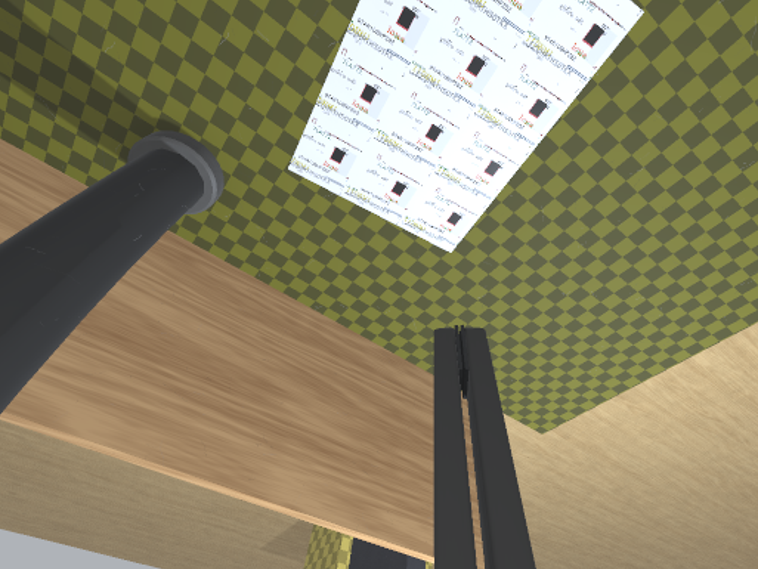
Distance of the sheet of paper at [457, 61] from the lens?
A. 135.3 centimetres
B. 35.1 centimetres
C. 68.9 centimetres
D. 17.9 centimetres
B. 35.1 centimetres
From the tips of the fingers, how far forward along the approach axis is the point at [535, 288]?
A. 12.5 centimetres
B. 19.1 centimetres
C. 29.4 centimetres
C. 29.4 centimetres
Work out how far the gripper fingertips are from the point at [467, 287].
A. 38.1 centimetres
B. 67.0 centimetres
A. 38.1 centimetres
